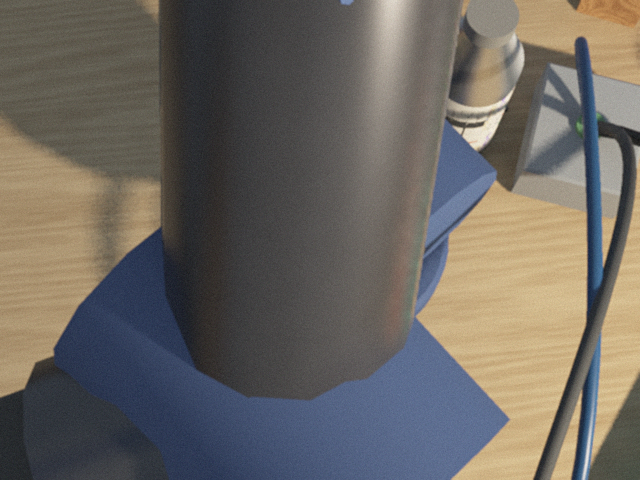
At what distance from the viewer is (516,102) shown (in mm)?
749

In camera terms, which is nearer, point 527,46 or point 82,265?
point 82,265

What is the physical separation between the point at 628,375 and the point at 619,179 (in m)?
0.13

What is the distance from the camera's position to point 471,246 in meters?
0.72

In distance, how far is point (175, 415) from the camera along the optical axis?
0.950 feet

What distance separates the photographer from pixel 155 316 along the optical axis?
29.1 cm

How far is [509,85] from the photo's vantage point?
62.7cm

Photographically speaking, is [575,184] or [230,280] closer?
[230,280]

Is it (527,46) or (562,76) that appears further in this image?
(527,46)

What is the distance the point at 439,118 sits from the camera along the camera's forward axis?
0.26 metres

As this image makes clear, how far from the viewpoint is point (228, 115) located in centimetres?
24.1

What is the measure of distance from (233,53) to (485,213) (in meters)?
0.51

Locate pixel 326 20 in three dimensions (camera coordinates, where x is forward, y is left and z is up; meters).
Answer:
(0.223, -0.001, 0.047)

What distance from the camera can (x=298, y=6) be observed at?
0.22 metres

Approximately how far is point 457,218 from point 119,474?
0.31 metres

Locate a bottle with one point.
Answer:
(484, 69)

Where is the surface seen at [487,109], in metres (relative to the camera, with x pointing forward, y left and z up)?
(0.646, -0.104, 0.081)

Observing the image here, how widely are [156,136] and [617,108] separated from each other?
1.043 feet
